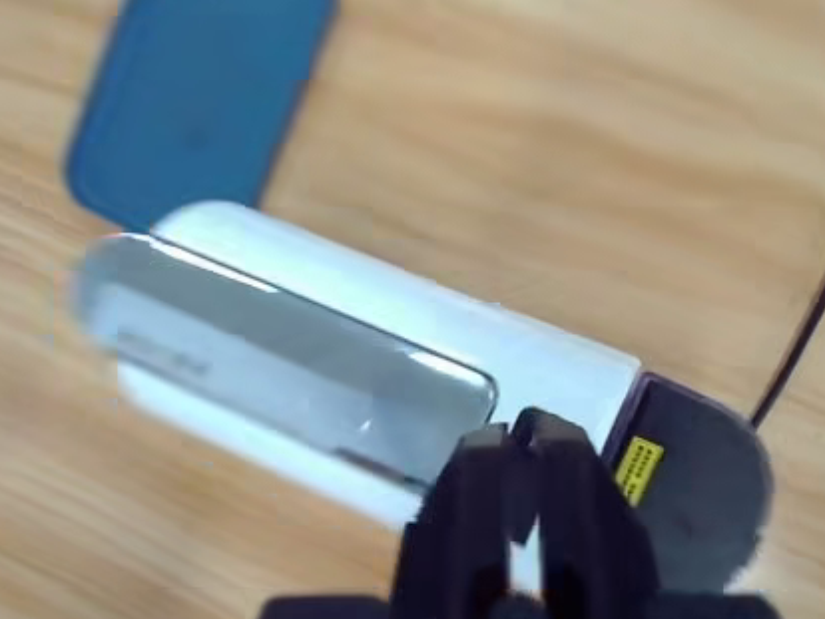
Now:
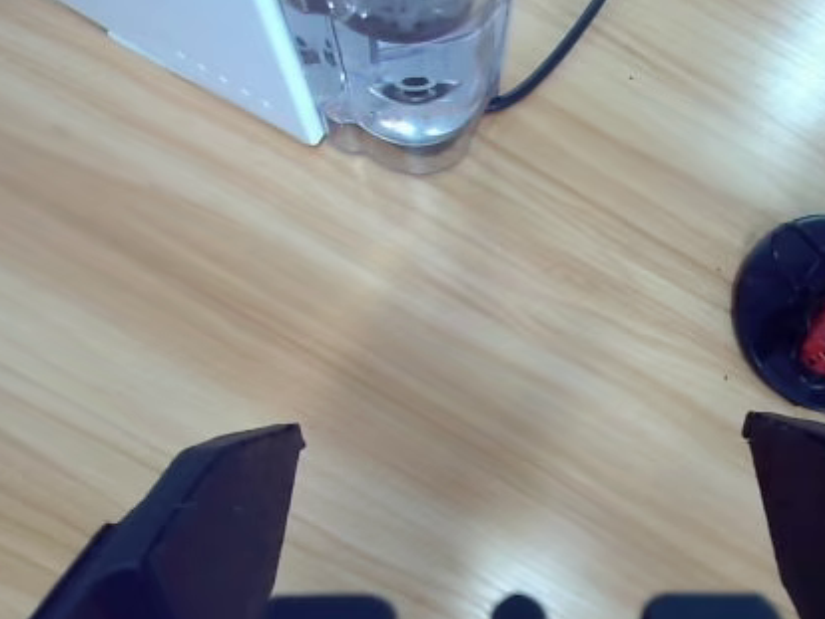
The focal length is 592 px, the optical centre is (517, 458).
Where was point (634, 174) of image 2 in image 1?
[824, 518]
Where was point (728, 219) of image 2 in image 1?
out of view
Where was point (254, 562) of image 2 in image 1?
on the gripper
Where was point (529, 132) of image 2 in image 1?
hidden
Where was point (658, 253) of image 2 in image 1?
out of view
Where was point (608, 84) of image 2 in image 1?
[797, 442]
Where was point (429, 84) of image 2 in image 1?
hidden
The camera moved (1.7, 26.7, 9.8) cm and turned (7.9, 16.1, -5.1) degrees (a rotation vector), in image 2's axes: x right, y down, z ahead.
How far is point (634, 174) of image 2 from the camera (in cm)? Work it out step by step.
Match in image 1: (824, 518)
Lens distortion: small
Without the rotation = (824, 518) rotated by (-7.9, -16.1, 5.1) degrees = (631, 611)
Shift in y = 611 − 174 = 437 px
Pixels from centre = 611 − 458 = 153 px
Depth = (focal length × move down − pixels from centre × move ahead) / shift = (592 × 26.7 − 153 × 9.8) / 437 = (15806.4 − 1499.4) / 437 = 14307 / 437 = 32.7 cm
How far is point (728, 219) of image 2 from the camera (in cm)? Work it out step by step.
Match in image 1: out of view, so can't triangulate
Depth by eye ≈ 33.0 cm
